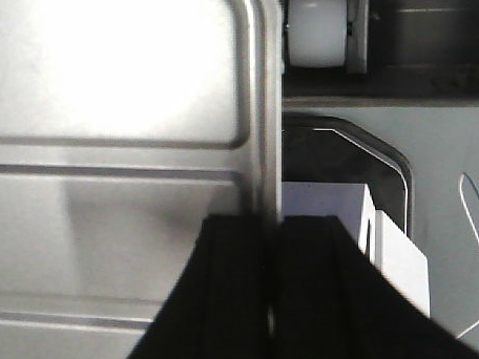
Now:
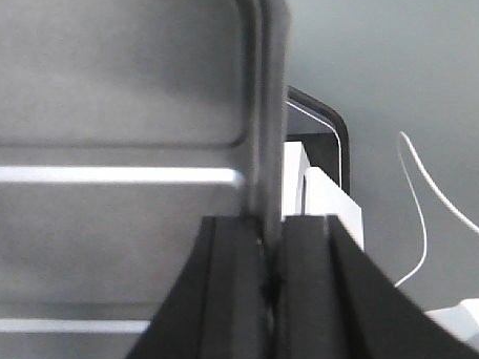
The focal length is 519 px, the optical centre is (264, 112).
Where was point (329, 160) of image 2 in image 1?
[395, 204]
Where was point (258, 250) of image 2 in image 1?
on the gripper
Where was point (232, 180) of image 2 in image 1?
moved
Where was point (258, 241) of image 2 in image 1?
on the gripper
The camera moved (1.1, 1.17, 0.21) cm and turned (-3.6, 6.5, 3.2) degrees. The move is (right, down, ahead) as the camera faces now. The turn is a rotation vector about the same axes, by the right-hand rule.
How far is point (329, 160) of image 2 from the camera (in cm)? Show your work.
In image 1: (395, 204)
Lens distortion: small
Without the rotation = (395, 204) rotated by (3.6, -6.5, -3.2) degrees = (337, 163)
Shift in x = 337 − 329 = 8 px, too small to triangulate
Depth by eye ≈ 102.3 cm
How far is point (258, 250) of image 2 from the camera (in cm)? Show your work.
In image 1: it moves with the camera, so can't triangulate
Depth by eye ≈ 10.5 cm
